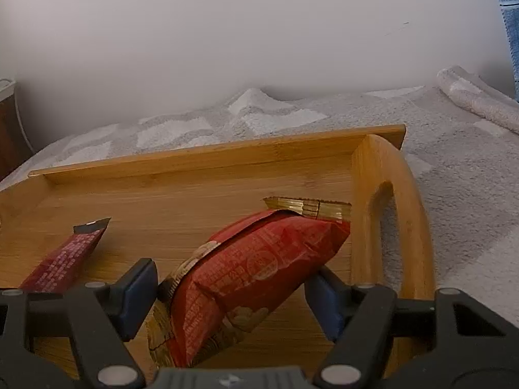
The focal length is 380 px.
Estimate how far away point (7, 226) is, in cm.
31.4
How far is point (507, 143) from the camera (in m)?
0.25
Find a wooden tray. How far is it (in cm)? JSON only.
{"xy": [165, 202], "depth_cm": 28.5}
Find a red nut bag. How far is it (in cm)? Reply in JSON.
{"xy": [245, 271], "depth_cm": 11.8}
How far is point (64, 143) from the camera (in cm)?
59.1
